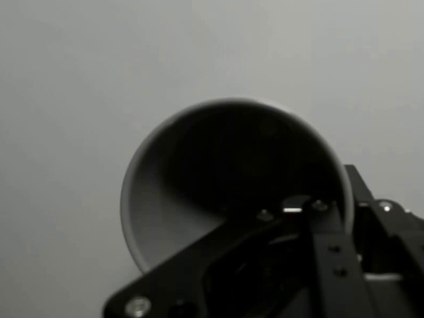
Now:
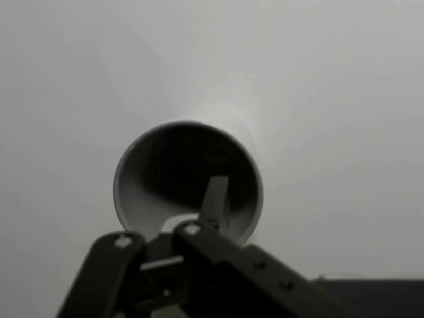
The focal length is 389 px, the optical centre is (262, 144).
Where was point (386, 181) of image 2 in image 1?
[399, 155]
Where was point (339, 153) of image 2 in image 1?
[352, 120]
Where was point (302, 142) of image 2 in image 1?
[313, 103]
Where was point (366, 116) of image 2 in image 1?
[388, 82]
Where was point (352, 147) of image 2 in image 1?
[367, 115]
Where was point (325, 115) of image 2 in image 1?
[342, 76]
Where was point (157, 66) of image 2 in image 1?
[165, 1]
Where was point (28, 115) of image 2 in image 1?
[23, 41]
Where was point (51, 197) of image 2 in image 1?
[42, 132]
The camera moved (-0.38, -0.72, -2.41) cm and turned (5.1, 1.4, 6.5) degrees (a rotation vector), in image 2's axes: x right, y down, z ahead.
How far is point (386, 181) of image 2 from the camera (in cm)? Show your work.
In image 1: (399, 155)
Lens distortion: small
Without the rotation = (399, 155) rotated by (-5.1, -1.4, -6.5) degrees = (391, 174)
Parallax in y = 174 − 181 = -7 px, too small to triangulate
Estimated depth ≈ 34.9 cm
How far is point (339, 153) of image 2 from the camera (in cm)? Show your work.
In image 1: (352, 120)
Lens distortion: small
Without the rotation = (352, 120) rotated by (-5.1, -1.4, -6.5) degrees = (341, 145)
Parallax in y = 145 − 153 = -8 px, too small to triangulate
Estimated depth ≈ 34.2 cm
